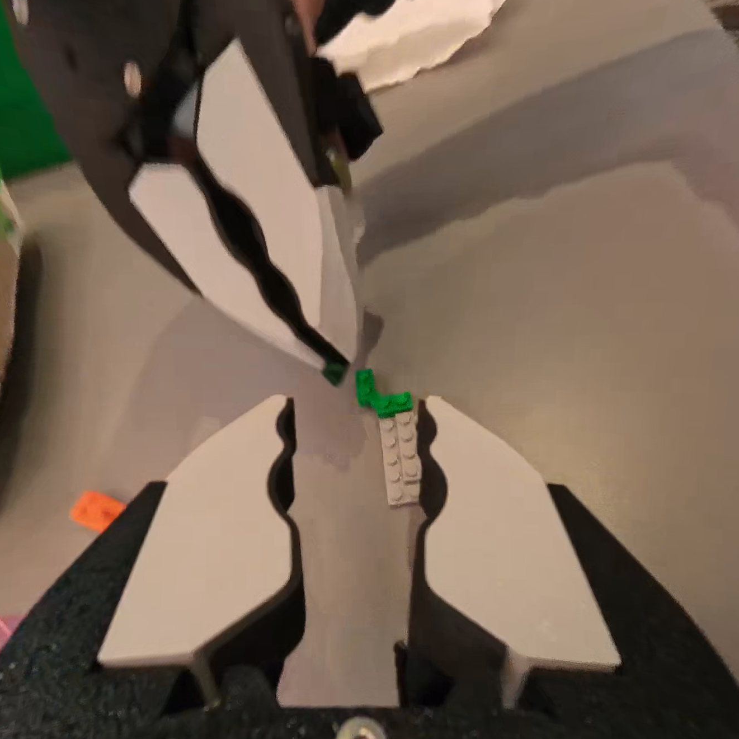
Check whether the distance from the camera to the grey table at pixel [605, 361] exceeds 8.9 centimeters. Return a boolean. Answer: True
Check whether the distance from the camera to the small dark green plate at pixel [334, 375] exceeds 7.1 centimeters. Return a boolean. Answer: True
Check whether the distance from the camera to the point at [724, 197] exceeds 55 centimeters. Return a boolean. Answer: False
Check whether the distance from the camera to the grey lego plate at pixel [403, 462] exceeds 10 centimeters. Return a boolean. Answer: True
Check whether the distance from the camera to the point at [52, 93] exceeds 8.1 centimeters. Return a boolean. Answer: True
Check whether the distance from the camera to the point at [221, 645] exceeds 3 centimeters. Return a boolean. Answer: True
